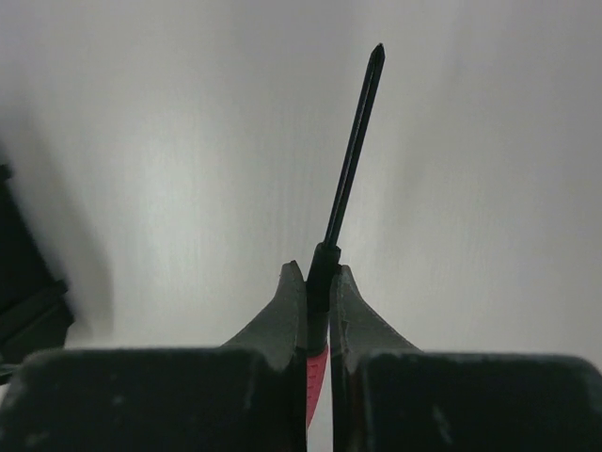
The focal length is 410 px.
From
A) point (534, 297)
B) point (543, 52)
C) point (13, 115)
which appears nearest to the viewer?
point (543, 52)

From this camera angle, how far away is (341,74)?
0.863ft

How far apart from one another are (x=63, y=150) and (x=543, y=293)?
36.7 centimetres

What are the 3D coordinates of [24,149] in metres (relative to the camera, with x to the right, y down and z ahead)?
(-0.187, -0.052, 0.287)

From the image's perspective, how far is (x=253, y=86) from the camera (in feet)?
0.878

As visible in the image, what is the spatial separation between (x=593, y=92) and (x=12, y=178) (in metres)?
0.402

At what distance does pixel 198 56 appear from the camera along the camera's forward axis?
264 mm

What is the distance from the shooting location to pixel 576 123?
0.267m

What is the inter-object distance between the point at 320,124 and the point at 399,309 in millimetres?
153

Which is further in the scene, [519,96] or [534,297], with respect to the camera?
[534,297]

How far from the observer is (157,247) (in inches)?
11.99

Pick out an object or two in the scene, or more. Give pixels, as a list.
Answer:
- screwdriver [351, 154]

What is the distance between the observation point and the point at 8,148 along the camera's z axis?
0.287 m

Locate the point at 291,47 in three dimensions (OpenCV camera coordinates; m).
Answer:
(-0.006, -0.114, 0.260)

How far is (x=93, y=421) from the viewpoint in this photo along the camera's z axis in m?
0.032

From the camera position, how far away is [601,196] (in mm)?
282

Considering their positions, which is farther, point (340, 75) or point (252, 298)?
point (252, 298)

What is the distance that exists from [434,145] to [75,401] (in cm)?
27.5
